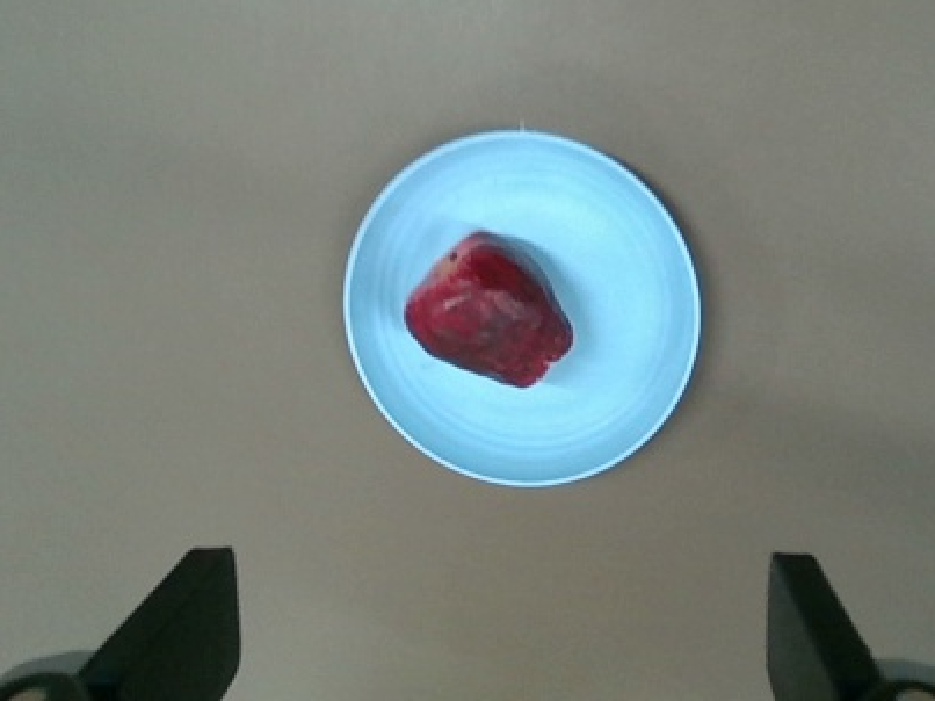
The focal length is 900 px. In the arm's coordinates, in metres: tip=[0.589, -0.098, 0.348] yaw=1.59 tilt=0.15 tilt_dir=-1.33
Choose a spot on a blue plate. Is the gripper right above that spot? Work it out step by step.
Blue plate: pixel (620, 302)
Spot straight below the gripper: (631, 301)
Offset right in the picture ≈ -0.006 m
Offset up in the picture ≈ -0.001 m
Picture right, in the arm's axes = (cos(yaw), sin(yaw)) = (cos(1.59), sin(1.59)) = (-0.019, 1.000)
Picture up, in the arm's axes = (-sin(yaw), cos(yaw)) = (-1.000, -0.019)
Move = offset right × picture right + offset up × picture up = -0.006 × (-0.019, 1.000) + (-0.001) × (-1.000, -0.019) = (0.001, -0.006) m
New position = tip + move = (0.589, -0.098) + (0.001, -0.006) = (0.590, -0.104) m
Distance to move = √(0.001² + (-0.006)²) = 0.006 m
Lined up (within 0.02 m)? 0.006 < 0.02, so yes
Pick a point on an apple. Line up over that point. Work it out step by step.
Apple: pixel (490, 312)
Spot straight below the gripper: (631, 301)
Offset right in the picture ≈ -0.065 m
Offset up in the picture ≈ 0.005 m
Picture right, in the arm's axes = (cos(yaw), sin(yaw)) = (cos(1.59), sin(1.59)) = (-0.019, 1.000)
Picture up, in the arm's axes = (-sin(yaw), cos(yaw)) = (-1.000, -0.019)
Move = offset right × picture right + offset up × picture up = -0.065 × (-0.019, 1.000) + 0.005 × (-1.000, -0.019) = (-0.004, -0.065) m
New position = tip + move = (0.589, -0.098) + (-0.004, -0.065) = (0.585, -0.163) m
Distance to move = √((-0.004)² + (-0.065)²) = 0.065 m
Lined up to begin with (within 0.02 m)? 0.065 ≥ 0.02, so no
